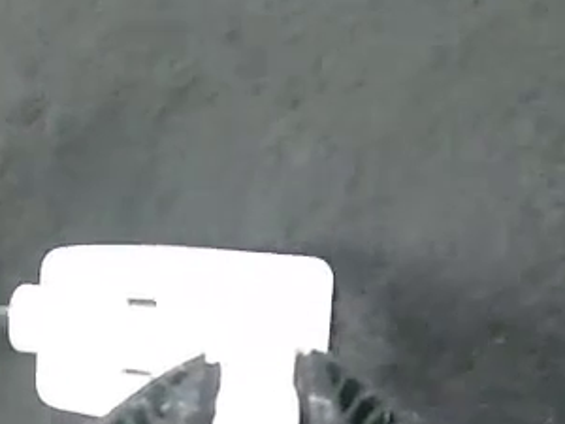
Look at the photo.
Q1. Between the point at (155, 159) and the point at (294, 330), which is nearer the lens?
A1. The point at (294, 330).

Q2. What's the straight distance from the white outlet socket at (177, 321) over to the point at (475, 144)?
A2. 5.9 centimeters.

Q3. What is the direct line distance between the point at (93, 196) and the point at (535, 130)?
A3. 7.9 centimeters.

